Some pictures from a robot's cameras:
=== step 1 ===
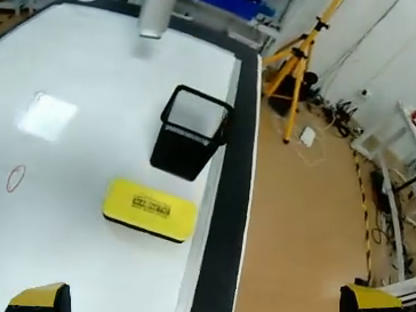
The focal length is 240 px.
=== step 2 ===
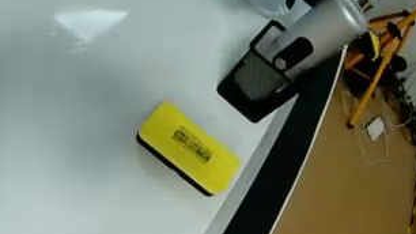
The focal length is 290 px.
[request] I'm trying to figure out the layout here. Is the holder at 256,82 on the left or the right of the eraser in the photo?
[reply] Right
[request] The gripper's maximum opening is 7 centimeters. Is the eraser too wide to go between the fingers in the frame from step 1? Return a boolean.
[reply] False
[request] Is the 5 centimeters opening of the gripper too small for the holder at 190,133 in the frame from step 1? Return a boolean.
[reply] True
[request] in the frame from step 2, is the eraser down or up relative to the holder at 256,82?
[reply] Down
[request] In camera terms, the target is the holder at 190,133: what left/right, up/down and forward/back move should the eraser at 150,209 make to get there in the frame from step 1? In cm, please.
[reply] Right 4.8 centimeters, up 8.6 centimeters, back 1.5 centimeters
